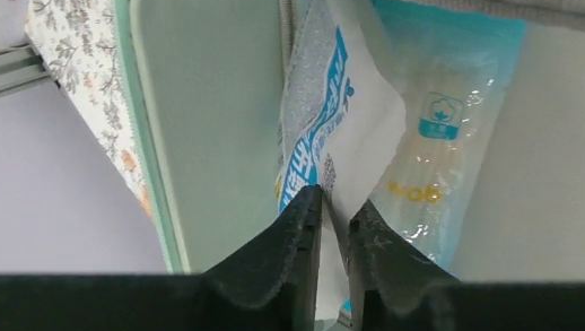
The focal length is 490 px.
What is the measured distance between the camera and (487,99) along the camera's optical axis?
0.16 metres

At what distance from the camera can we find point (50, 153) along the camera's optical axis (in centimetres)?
49.6

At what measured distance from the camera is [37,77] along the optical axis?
0.50 meters

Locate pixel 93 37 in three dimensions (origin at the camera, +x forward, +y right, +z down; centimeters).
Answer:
(35.6, -14.2, -9.2)

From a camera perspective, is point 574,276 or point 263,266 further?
point 574,276

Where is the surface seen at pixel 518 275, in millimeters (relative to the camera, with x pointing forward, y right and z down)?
(188, 90, 44)

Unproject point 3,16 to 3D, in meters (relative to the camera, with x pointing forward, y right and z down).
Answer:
(0.425, -0.243, -0.127)

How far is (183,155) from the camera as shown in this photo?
19.3cm

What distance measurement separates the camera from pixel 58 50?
407mm

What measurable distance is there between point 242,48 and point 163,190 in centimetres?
6.4

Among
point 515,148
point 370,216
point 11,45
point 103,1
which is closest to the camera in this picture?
point 370,216

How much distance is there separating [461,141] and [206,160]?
10.2cm

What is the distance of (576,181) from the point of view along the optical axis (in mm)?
154

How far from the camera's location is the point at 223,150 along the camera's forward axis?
0.688 ft

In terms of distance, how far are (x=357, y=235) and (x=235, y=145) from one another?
0.394ft

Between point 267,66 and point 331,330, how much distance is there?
15.7cm

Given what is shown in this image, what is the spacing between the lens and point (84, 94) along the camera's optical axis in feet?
1.34

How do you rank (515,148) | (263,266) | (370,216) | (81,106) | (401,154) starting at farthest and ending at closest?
(81,106) > (401,154) > (515,148) > (370,216) > (263,266)

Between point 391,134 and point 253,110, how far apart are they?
103 mm

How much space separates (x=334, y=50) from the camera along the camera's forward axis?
0.14 meters

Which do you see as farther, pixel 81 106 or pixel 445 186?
pixel 81 106

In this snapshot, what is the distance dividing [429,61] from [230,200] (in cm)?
10.8

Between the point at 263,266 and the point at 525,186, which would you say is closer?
the point at 263,266
